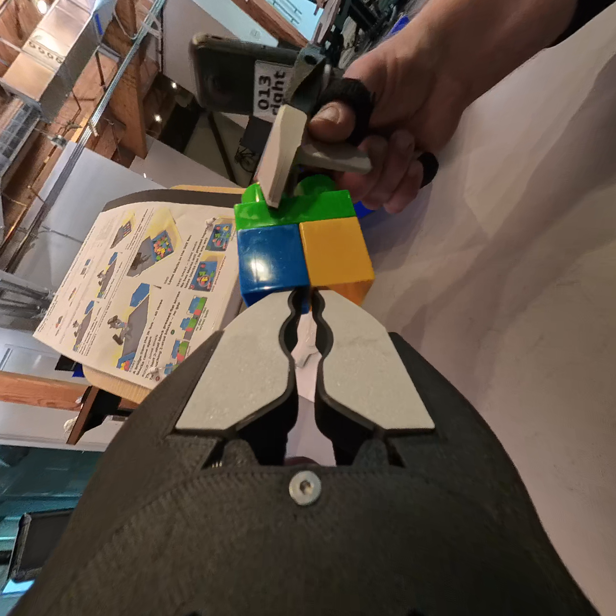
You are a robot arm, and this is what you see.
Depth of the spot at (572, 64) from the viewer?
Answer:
23.4 cm.
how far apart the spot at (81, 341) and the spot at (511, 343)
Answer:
54.7 cm.
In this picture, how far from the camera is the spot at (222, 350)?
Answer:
8.6 cm.
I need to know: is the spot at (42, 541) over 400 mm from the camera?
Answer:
Yes.
